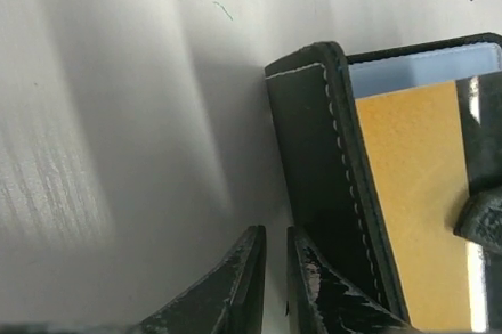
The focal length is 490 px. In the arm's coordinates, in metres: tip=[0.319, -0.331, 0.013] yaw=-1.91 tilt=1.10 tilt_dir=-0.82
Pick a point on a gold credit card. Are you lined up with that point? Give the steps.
Gold credit card: at (411, 196)
Where the gripper would land if lowered vertically: (273, 236)
Error right in the picture ≈ 0.002 m
Error up in the picture ≈ 0.012 m
Picture right, in the arm's axes = (cos(yaw), sin(yaw)) = (cos(-1.91), sin(-1.91)) = (-0.333, -0.943)
Picture up, in the arm's axes = (-sin(yaw), cos(yaw)) = (0.943, -0.333)
Move = error right × picture right + error up × picture up = 0.002 × (-0.333, -0.943) + 0.012 × (0.943, -0.333) = (0.011, -0.006) m
Goal = tip + move = (0.319, -0.331) + (0.011, -0.006) = (0.330, -0.337) m
Length of the move = √(0.011² + (-0.006)²) = 0.013 m
Lined up (within 0.02 m)? 0.013 < 0.02, so yes
